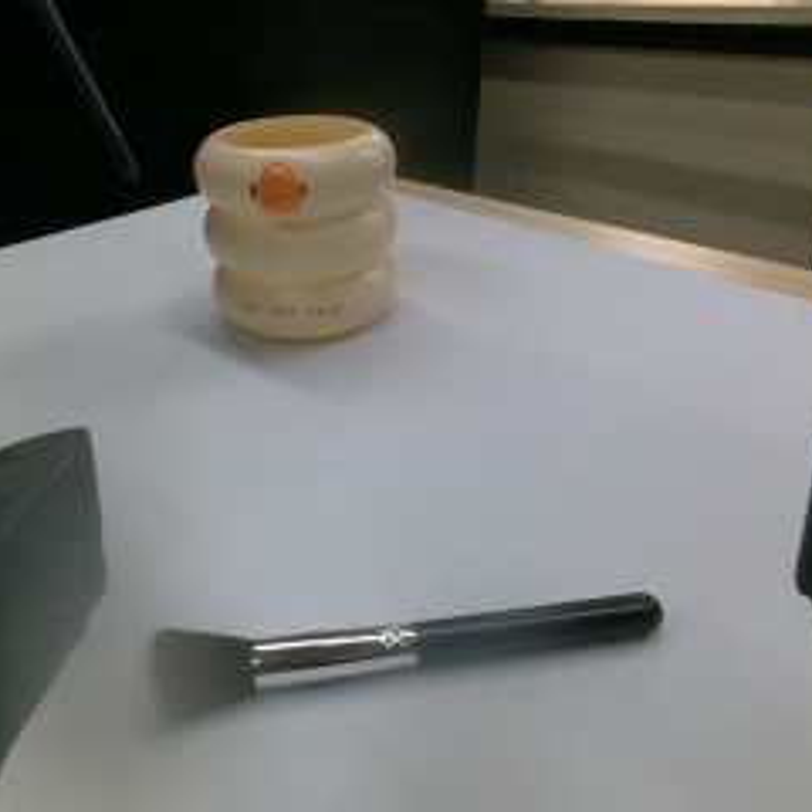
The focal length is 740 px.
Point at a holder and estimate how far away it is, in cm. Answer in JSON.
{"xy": [302, 224], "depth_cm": 34.8}
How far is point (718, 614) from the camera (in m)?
0.219
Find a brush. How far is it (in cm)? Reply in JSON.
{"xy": [414, 647], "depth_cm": 20.3}
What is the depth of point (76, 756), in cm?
18.8
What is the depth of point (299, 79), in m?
1.053
